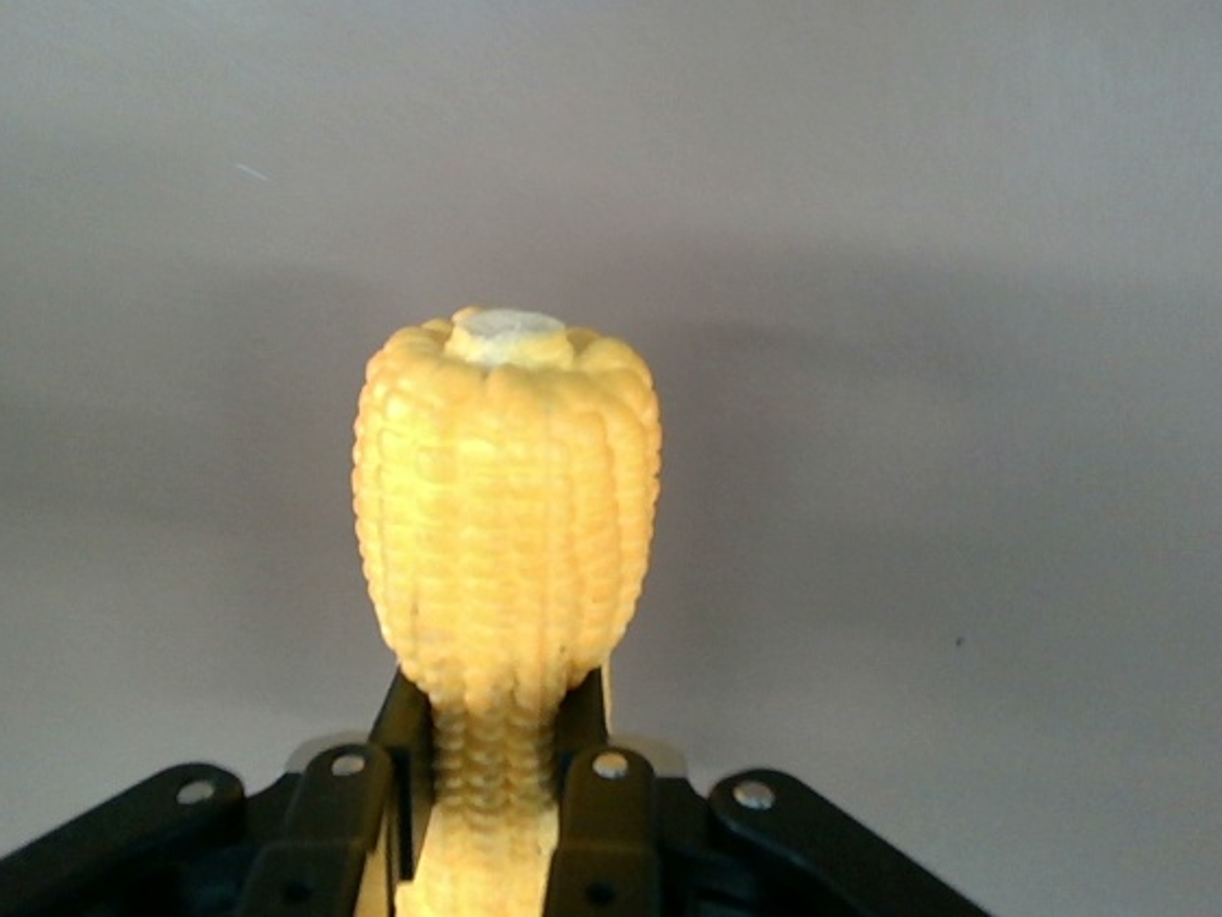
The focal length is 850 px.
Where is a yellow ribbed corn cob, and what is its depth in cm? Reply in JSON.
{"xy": [508, 432], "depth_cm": 12.6}
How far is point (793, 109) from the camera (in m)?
0.243
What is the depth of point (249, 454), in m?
0.279
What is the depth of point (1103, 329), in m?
0.260
